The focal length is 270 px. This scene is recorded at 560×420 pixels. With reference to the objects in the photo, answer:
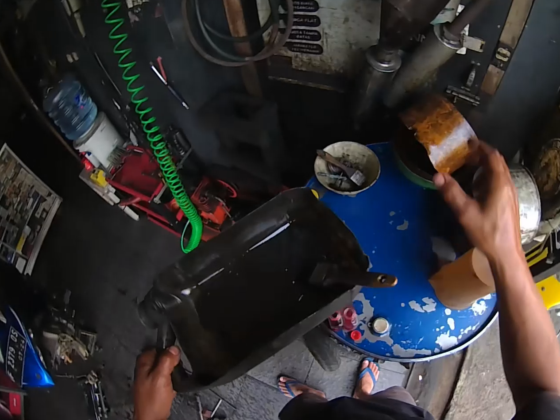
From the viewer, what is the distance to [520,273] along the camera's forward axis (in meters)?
0.206

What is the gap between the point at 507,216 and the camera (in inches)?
8.56

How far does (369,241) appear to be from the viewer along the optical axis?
23.93 inches

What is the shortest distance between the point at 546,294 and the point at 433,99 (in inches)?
33.85

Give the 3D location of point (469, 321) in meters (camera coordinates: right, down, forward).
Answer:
(0.408, 0.251, 0.460)

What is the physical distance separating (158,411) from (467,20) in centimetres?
75.3

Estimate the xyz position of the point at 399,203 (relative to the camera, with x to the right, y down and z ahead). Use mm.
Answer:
(299, -19, 638)

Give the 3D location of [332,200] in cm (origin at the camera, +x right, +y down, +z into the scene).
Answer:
(13.0, -2.4, 66.9)

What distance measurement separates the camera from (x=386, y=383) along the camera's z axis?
1071 millimetres

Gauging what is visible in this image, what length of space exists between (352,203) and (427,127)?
0.274 metres

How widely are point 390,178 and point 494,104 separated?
352 mm

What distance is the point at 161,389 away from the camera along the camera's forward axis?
0.274 meters

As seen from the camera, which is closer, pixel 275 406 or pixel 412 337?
pixel 412 337

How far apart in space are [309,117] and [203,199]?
58.5cm

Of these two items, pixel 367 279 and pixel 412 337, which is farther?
pixel 412 337

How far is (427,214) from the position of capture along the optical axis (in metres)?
0.604

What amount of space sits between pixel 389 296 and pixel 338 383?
2.890ft

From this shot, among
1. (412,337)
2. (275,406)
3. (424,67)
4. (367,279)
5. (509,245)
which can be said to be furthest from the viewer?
(275,406)

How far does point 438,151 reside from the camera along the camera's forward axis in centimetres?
44.3

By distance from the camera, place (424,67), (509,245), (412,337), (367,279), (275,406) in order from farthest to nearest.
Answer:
(275,406), (412,337), (424,67), (367,279), (509,245)

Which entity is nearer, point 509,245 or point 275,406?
point 509,245

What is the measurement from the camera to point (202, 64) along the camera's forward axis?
767 mm

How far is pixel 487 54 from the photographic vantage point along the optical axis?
0.400m
